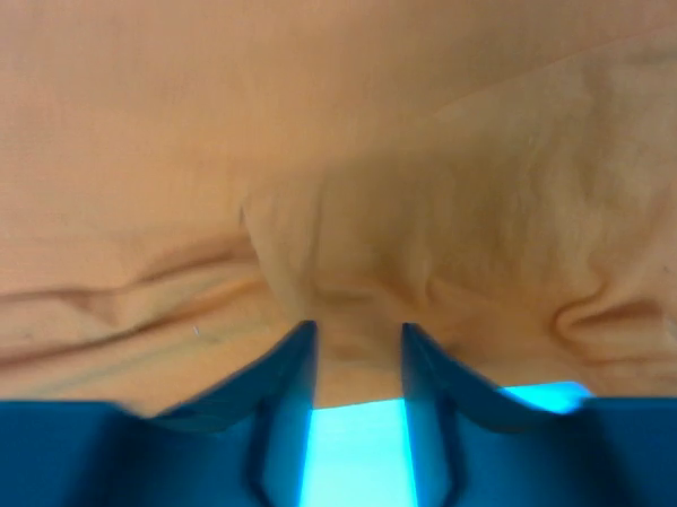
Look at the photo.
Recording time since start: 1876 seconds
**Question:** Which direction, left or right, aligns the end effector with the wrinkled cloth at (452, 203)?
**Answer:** Right

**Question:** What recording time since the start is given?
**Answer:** 1876 seconds

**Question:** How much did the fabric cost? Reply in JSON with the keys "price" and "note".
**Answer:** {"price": null, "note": "The price can't be told from the photo."}

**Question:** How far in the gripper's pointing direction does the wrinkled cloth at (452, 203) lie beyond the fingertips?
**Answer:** 41 mm

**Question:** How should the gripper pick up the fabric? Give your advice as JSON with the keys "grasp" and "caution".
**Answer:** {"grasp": "Pinch a raised fold between the fingers and lift slowly.", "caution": "Avoid pressing hard into the surface underneath or dragging the fabric."}

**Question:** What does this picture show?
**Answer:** A wrinkled orange-brown cloth fills most of the view, with a bright cyan surface below it and the dark blue fingers of a gripper at the bottom edge.

